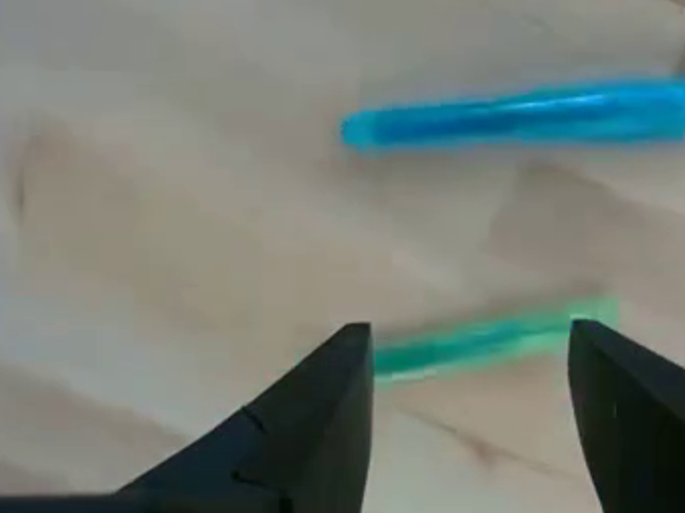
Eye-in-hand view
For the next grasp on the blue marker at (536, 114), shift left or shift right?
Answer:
right
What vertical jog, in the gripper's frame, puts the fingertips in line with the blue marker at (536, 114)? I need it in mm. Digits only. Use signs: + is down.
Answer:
-31
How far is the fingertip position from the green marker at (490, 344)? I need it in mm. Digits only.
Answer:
69
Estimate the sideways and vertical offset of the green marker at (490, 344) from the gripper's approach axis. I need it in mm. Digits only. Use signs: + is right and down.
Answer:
[8, 32]
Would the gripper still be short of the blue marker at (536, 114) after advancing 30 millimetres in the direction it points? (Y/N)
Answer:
Y
